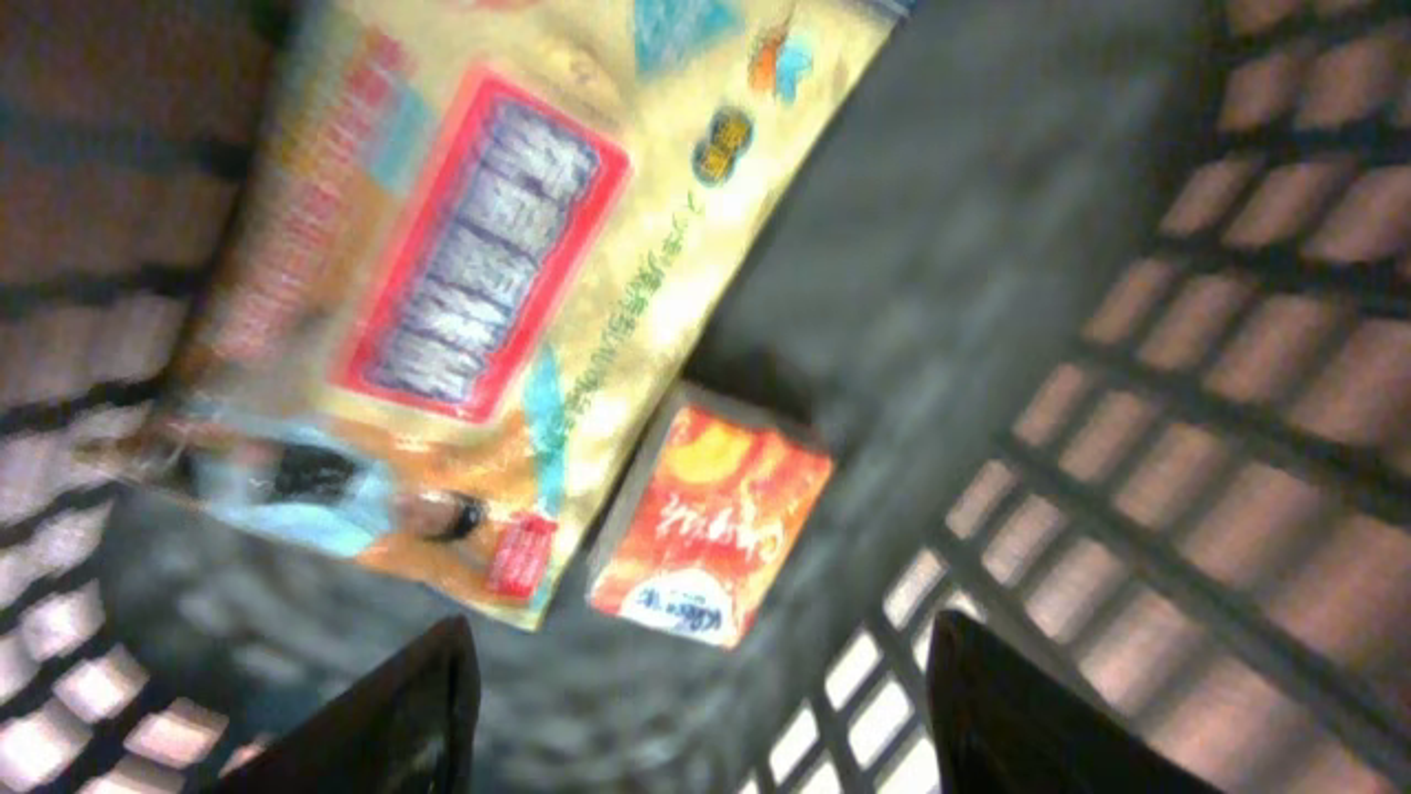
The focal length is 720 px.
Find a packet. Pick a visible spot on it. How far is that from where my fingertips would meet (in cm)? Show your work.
Where the fingertips would meet: at (702, 652), depth ≈ 9.5 cm
Packet: at (532, 155), depth ≈ 17.9 cm
Forward = object depth - fingertip depth = 17.9 - 9.5 = 8.4 cm
Right of the fingertips ≈ -4.4 cm
Down from the fingertips ≈ -9.5 cm
Total distance = sqrt(forward^2 + right^2 + down^2) = sqrt(8.4^2 + (-4.4)^2 + (-9.5)^2) = 13.4 cm
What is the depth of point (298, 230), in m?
0.176
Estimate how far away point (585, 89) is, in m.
0.177
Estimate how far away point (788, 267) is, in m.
0.218
